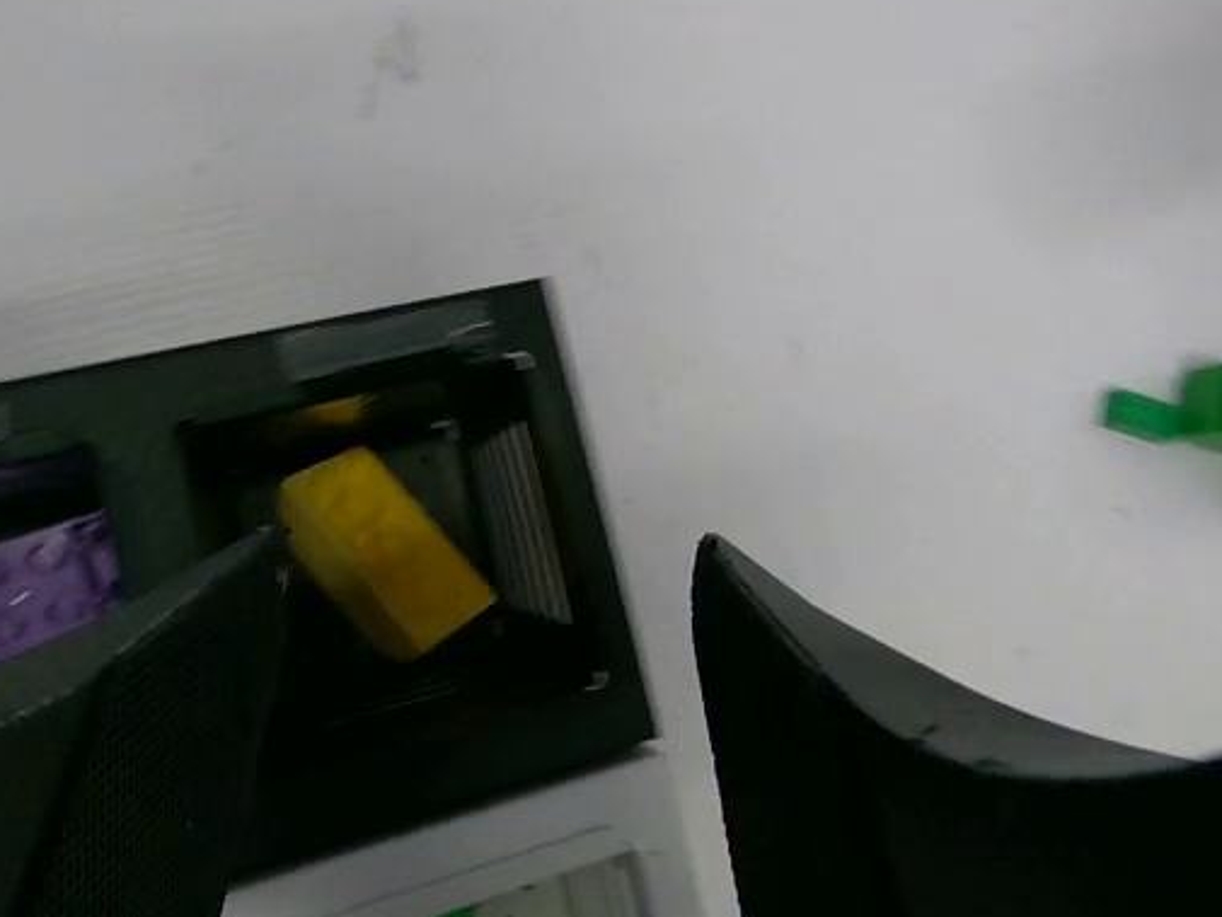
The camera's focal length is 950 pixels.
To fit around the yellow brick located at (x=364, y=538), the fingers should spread 3.3 cm.
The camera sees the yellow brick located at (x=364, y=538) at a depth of 25.3 cm.
